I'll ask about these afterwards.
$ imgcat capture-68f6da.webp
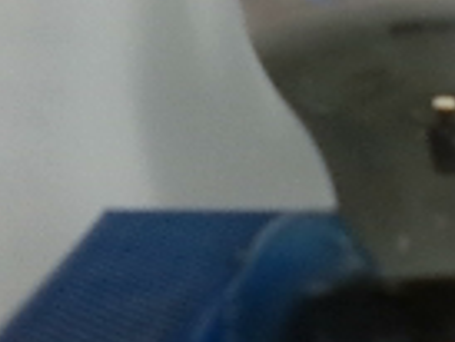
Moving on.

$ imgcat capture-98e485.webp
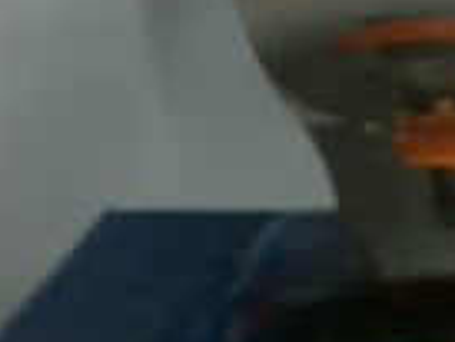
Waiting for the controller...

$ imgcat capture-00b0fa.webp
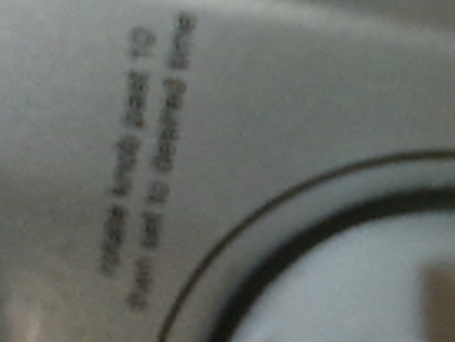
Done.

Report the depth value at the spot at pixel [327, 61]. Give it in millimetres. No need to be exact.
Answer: Estimated at 66 millimeters.
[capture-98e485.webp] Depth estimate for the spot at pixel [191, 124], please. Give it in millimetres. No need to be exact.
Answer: 138 millimeters from the camera.
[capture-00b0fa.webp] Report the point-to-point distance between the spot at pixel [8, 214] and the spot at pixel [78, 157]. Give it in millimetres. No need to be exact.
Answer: That's roughly 7 millimeters.
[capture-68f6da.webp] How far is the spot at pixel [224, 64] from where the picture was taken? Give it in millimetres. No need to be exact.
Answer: Around 171 millimeters.
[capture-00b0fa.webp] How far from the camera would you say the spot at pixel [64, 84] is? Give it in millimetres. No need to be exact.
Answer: Depth: 70 millimeters.
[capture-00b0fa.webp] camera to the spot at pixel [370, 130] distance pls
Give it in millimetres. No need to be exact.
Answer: Roughly 68 millimeters from the viewpoint.
